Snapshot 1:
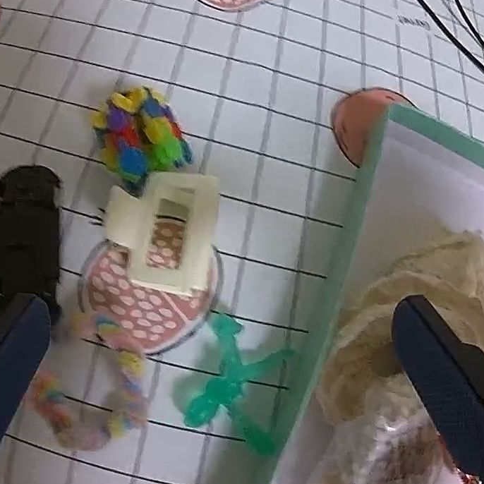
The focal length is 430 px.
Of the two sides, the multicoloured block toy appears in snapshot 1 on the left.
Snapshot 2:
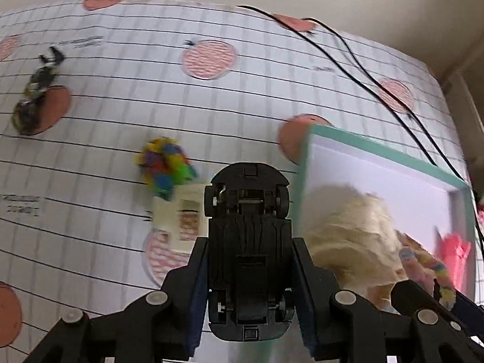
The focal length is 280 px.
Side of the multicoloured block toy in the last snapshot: left.
